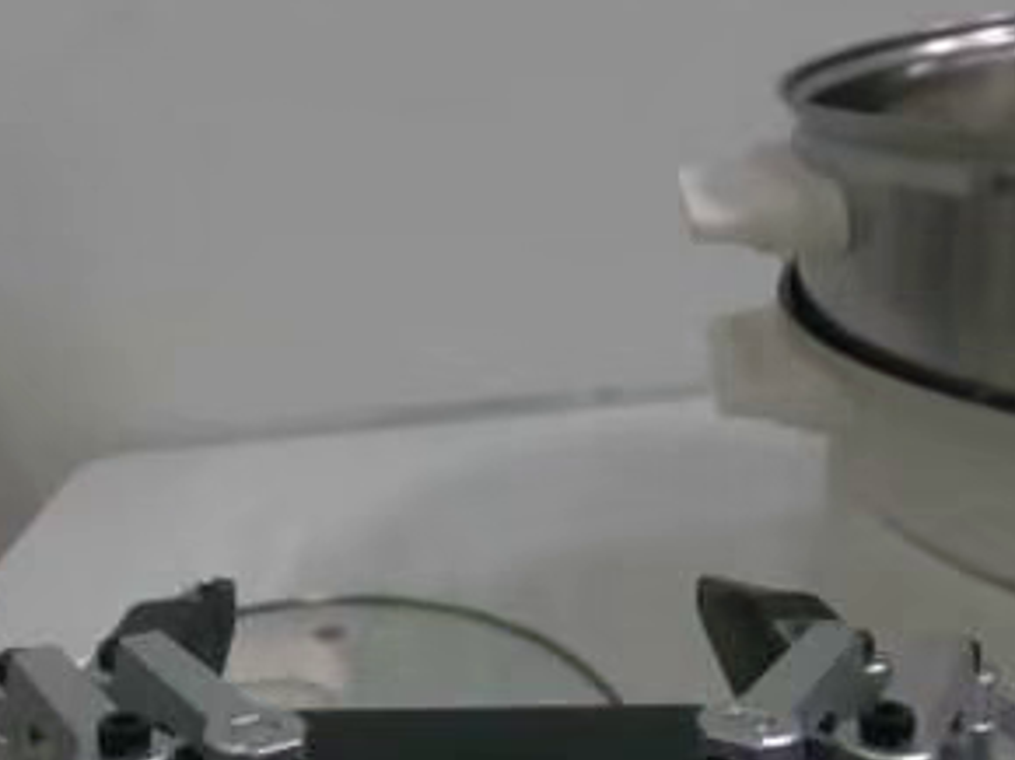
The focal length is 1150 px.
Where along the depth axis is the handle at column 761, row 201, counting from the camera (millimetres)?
about 338 mm
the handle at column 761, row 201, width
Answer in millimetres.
about 47 mm
